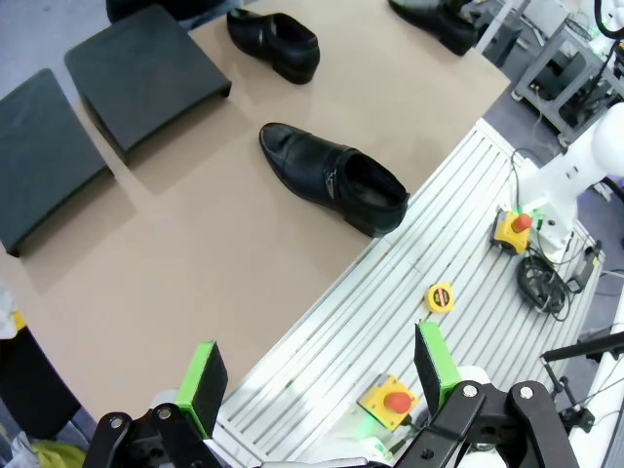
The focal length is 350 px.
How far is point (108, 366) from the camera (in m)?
0.42
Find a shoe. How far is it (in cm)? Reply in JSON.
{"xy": [330, 175], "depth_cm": 50.7}
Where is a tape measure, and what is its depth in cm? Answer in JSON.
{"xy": [439, 296], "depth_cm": 69.1}
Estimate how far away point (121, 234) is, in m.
0.49
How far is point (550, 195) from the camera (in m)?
0.73
